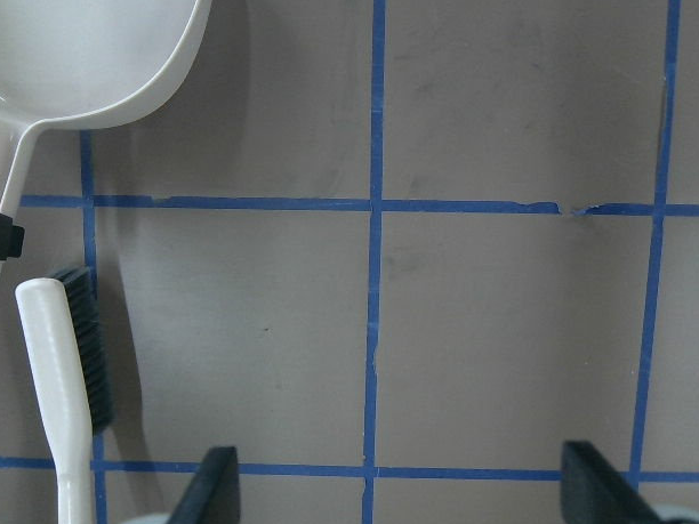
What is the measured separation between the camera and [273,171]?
44.5cm

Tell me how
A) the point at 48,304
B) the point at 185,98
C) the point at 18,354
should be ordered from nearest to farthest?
the point at 48,304 → the point at 185,98 → the point at 18,354

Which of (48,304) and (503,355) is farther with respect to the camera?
(503,355)

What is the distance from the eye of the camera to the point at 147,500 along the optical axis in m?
0.487

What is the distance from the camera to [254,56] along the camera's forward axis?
0.433 metres

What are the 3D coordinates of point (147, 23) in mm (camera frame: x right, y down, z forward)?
(-164, -194, 432)

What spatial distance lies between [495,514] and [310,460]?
0.175 m

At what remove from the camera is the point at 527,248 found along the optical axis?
0.445 metres

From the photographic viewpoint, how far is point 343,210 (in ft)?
1.466

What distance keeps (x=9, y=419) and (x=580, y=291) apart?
1.707ft

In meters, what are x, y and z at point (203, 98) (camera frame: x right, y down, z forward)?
(-0.120, -0.135, 0.439)

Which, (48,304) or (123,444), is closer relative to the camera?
(48,304)

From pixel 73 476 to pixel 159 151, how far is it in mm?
272

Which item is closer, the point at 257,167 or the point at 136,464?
the point at 257,167

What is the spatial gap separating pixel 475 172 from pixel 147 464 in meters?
0.389

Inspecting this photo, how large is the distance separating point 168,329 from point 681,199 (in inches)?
17.78

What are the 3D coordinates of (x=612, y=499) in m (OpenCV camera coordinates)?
(0.058, 0.052, 0.114)

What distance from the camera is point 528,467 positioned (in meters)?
0.470

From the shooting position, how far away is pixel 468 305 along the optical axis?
1.486ft

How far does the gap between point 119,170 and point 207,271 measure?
111 millimetres

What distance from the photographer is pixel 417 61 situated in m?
0.429

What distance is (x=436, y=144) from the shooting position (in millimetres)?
437

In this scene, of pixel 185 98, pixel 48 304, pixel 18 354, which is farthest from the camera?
pixel 18 354
